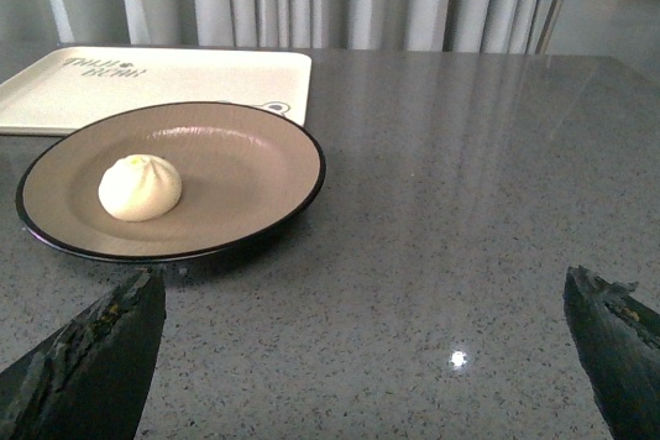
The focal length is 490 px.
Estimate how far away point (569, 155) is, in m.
0.505
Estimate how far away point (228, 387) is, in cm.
26.7
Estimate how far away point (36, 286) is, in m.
0.331
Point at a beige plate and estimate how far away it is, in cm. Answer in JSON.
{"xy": [249, 165], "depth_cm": 42.5}
